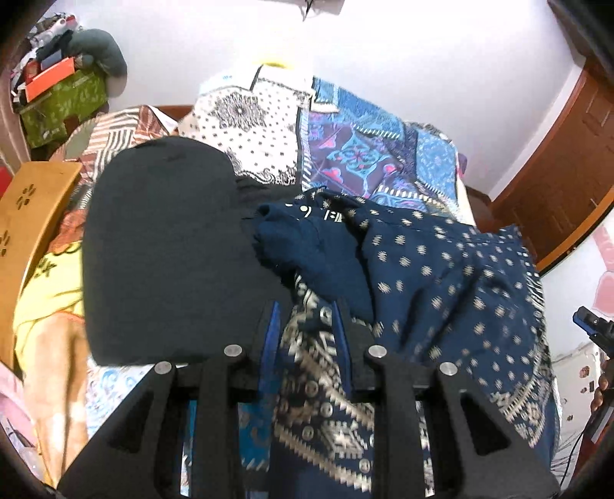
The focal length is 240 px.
> I need to know which is nearer the camera, the point at (416, 236) or the point at (118, 343).
(A) the point at (118, 343)
(B) the point at (416, 236)
A
> Tell me the distance from the viewpoint to the point at (322, 119).
(A) 108 cm
(B) 24 cm
(C) 40 cm
(D) 66 cm
C
> Where along the depth axis is the point at (441, 129), counting from the camera?
(A) 227 cm
(B) 124 cm
B
> Which lies at the greater depth: the point at (378, 385) or the point at (174, 261)?
(A) the point at (378, 385)
(B) the point at (174, 261)
B
> How far does the point at (401, 114) lie from the point of view of this shot?
(A) 444 cm
(B) 228 cm
(C) 60 cm
(D) 117 cm
D
> Give the 3D distance separating the point at (174, 261) and the point at (118, 343).
(A) 19 cm
(B) 8 cm
(C) 12 cm
B
